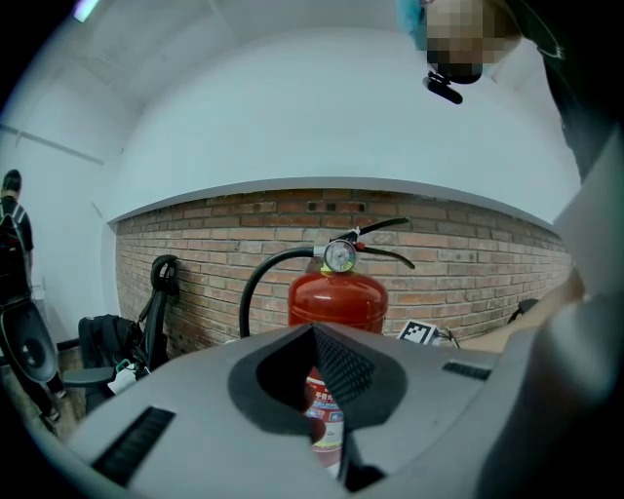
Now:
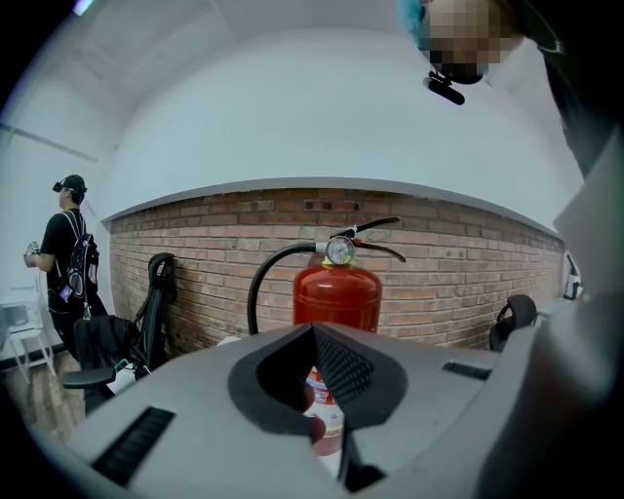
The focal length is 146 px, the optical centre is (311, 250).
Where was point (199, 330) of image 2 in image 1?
[201, 333]
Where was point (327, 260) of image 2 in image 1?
[325, 267]
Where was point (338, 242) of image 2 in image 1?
[338, 246]
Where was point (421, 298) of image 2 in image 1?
[430, 304]
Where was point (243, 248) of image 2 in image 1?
[245, 250]
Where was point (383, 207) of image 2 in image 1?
[390, 207]
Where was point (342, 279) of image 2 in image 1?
[342, 289]
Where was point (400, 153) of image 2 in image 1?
[406, 151]
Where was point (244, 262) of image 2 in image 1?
[246, 265]
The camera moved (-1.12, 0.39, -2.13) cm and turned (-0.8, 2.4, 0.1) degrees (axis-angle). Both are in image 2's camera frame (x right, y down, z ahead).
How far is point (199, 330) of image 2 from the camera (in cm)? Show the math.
Match in image 1: (201, 333)
Lens distortion: too large to triangulate
Depth ~ 64.9 cm
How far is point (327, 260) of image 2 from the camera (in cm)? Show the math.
Match in image 1: (325, 267)
Lens distortion: small
Corrected for the turn = (325, 267) rotated by (0.8, -2.4, -0.1) degrees = (319, 265)
Disparity in x = 319 - 327 = -8 px, too small to triangulate
Depth ~ 20.2 cm
